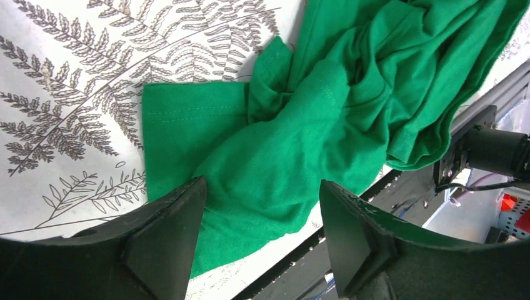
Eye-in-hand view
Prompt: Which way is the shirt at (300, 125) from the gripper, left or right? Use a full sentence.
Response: In this image, the shirt at (300, 125) sits on the gripper's right.

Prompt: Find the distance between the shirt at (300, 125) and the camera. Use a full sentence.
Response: The shirt at (300, 125) is at a depth of 16.4 centimetres.

